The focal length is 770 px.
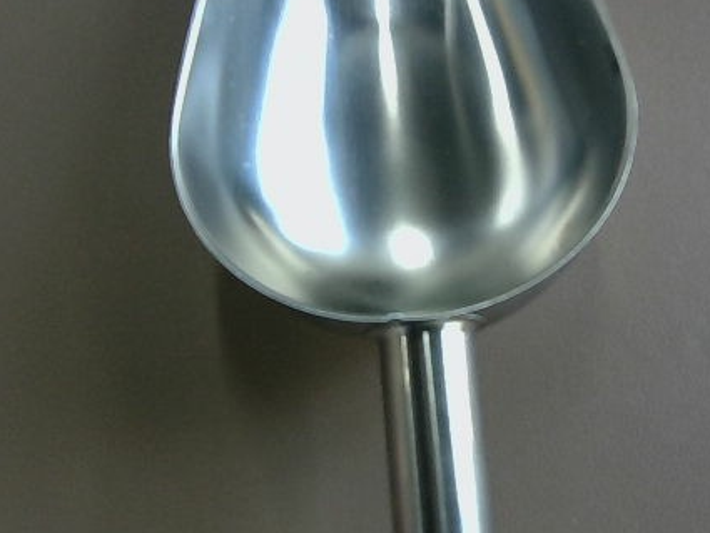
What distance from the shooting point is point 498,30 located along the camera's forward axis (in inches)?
7.07

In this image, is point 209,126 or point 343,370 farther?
point 343,370

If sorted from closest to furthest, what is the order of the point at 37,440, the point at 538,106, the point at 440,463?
the point at 440,463 < the point at 538,106 < the point at 37,440

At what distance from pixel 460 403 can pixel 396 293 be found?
26mm

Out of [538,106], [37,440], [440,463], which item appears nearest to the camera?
[440,463]

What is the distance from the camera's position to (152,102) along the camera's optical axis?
0.212 m

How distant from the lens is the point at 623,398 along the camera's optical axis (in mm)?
183

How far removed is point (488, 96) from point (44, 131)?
120 millimetres

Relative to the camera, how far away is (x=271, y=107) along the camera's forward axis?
0.178m

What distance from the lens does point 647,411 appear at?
18.2cm

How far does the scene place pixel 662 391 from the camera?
0.182 metres

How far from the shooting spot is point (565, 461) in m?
0.183

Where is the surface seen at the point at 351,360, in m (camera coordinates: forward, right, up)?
(0.194, -0.001, -0.023)

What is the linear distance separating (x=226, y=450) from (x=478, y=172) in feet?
0.299

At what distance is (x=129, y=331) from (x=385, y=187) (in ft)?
0.254

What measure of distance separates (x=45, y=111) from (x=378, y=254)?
10.8 centimetres

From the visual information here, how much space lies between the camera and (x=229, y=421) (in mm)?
195

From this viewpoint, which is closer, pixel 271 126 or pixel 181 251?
pixel 271 126

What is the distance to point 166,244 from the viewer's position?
8.06 inches

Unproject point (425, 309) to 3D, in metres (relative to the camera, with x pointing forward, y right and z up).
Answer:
(0.161, 0.015, -0.009)

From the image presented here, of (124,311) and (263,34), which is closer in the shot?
(263,34)

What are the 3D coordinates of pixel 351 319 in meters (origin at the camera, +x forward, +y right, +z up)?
(0.150, -0.001, -0.010)
